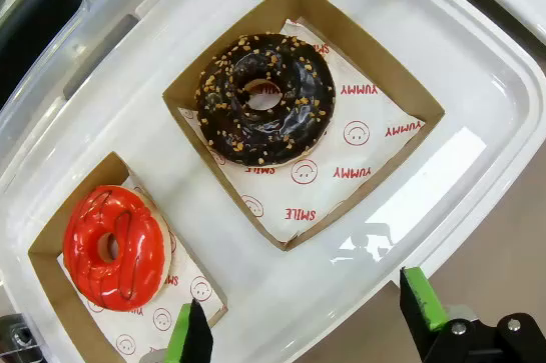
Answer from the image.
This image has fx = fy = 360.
Judging by the image, how wide do you think the chocolate donut at (251, 137) is? No need to be exact. about 9 cm
how far away is the chocolate donut at (251, 137) from the white paper liner at (292, 195)
No need to be exact. about 5 cm
